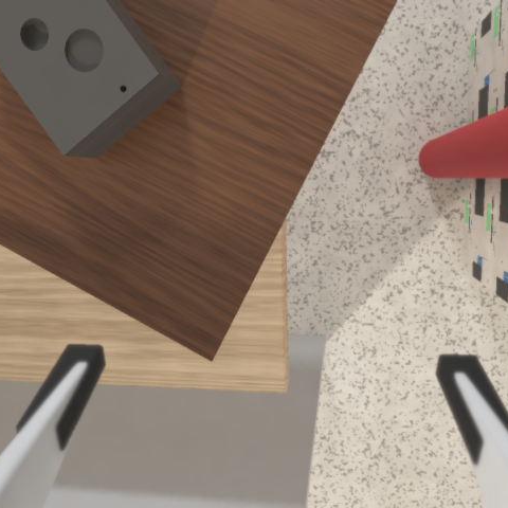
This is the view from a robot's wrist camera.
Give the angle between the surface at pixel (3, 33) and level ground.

0 deg

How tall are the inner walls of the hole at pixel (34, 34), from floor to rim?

1.0 centimeters

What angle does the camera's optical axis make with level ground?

77 deg

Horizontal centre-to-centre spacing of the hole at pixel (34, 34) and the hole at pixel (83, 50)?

4.6 centimeters

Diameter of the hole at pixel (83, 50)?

3.4 centimeters

